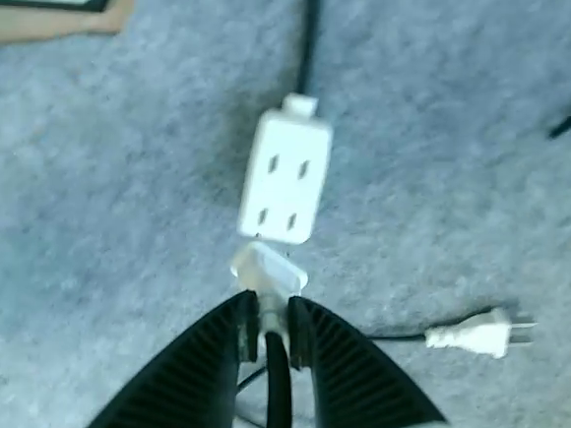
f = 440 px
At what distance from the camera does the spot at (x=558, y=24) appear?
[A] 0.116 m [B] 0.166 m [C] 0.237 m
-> [B]
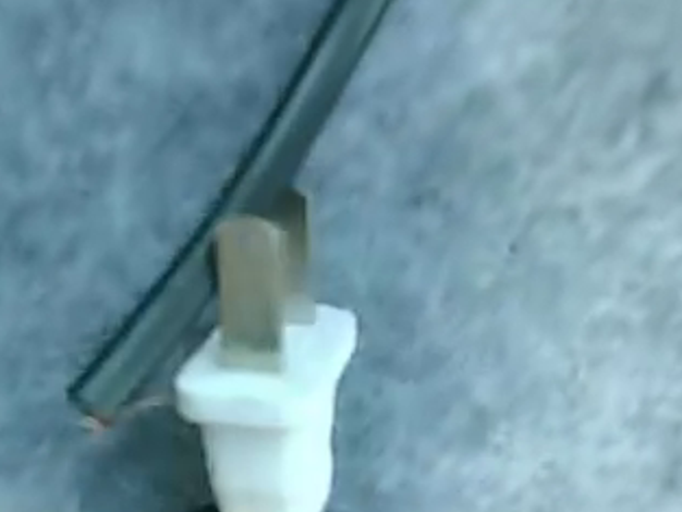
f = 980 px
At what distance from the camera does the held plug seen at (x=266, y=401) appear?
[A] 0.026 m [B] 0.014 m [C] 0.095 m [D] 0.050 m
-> [C]
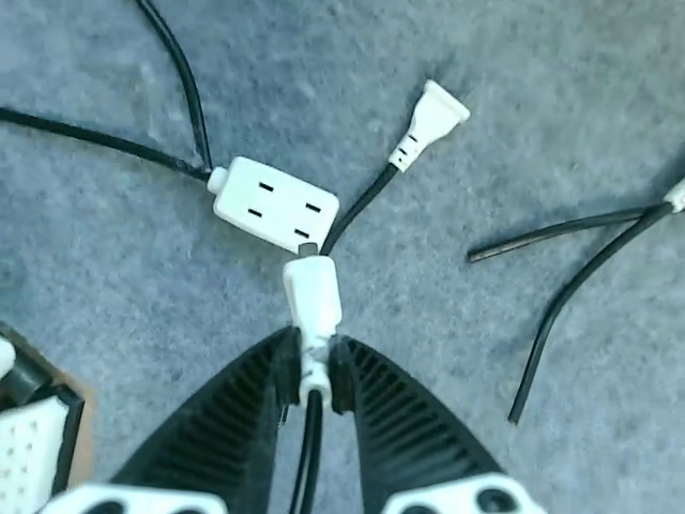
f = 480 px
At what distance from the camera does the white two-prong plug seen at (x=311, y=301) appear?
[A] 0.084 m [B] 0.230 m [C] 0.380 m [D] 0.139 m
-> [D]
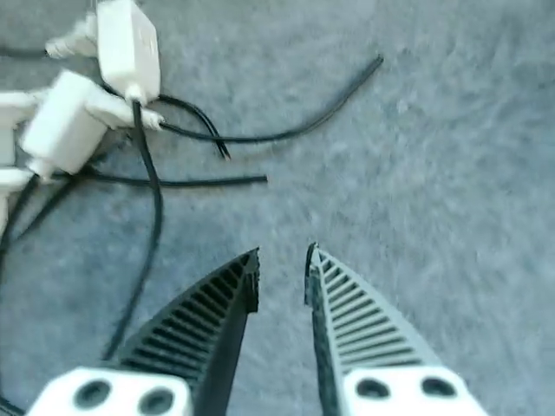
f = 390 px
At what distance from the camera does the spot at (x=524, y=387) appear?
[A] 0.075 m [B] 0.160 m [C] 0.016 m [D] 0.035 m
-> [B]
